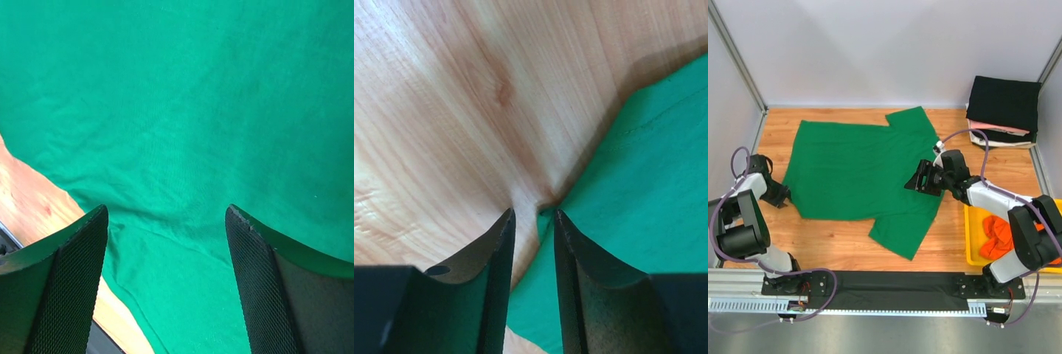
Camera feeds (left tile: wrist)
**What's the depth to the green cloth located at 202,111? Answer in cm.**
20.5 centimetres

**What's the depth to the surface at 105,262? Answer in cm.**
31.5 centimetres

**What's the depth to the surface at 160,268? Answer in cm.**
26.7 centimetres

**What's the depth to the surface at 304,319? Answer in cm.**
6.7 centimetres

